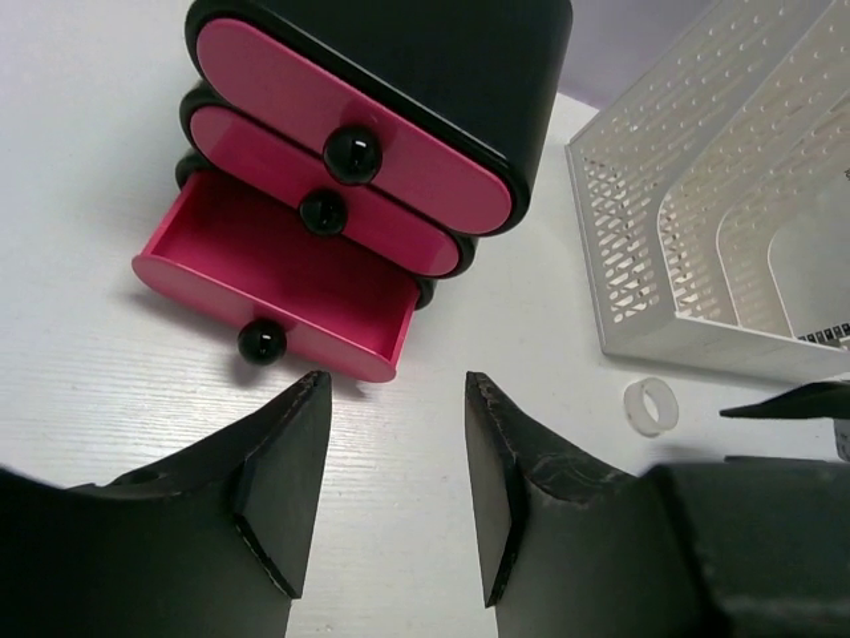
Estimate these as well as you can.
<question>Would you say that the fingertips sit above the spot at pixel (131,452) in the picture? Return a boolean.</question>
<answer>true</answer>
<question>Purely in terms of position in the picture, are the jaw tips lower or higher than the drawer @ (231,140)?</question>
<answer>lower</answer>
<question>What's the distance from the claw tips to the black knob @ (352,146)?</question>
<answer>roughly 0.152 m</answer>
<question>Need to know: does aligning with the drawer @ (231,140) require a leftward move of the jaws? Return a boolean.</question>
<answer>true</answer>
